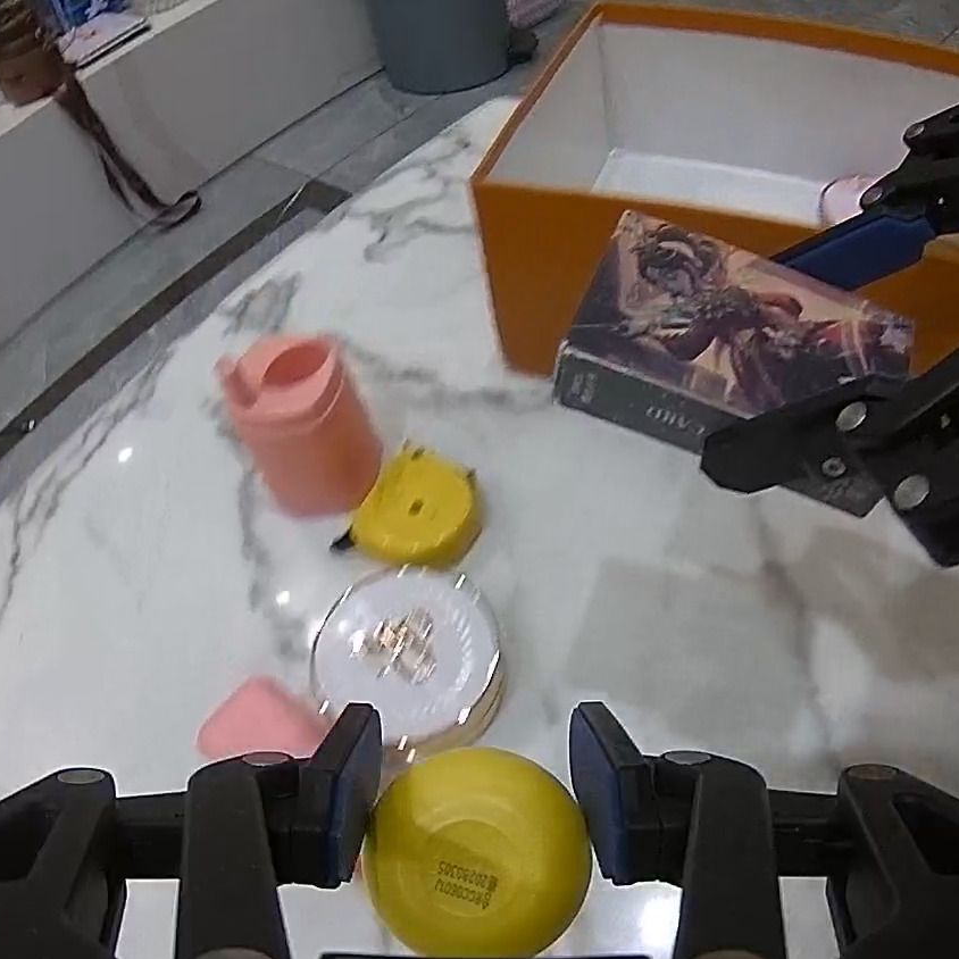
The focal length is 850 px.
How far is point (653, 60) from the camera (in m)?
0.451
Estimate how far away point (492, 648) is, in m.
0.313
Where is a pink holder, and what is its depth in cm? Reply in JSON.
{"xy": [294, 407], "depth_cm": 33.9}
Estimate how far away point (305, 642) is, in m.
0.358
